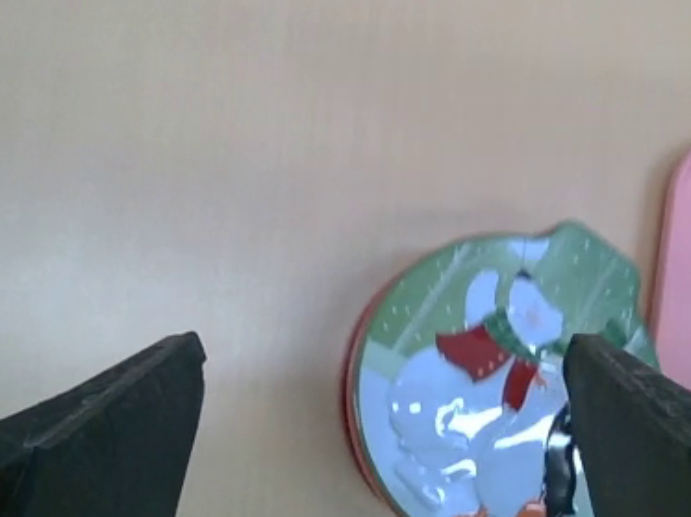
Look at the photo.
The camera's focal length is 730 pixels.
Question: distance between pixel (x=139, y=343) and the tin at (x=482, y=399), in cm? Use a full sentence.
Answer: The distance separating pixel (x=139, y=343) and the tin at (x=482, y=399) is roughly 12.6 centimetres.

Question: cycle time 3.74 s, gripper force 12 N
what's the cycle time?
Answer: 3.74 s

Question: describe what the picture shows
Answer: A wrist-camera view of two dark gripper fingers over a pale surface, with a shiny round object with a green, white and red snowman-like design at lower right and part of something pink at the right edge.

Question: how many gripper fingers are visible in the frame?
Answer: Two

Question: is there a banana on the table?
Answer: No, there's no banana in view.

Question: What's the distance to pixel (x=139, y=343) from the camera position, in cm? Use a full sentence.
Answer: The z-distance from the camera to pixel (x=139, y=343) is 27.3 centimetres.

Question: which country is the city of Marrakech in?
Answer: Morocco

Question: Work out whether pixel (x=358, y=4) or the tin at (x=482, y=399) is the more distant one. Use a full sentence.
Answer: Comparing how far pixel (x=358, y=4) and the tin at (x=482, y=399) are from the camera, the farther is pixel (x=358, y=4).

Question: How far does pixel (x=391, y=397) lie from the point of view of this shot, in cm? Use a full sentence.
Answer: The depth of pixel (x=391, y=397) is 23.7 centimetres.

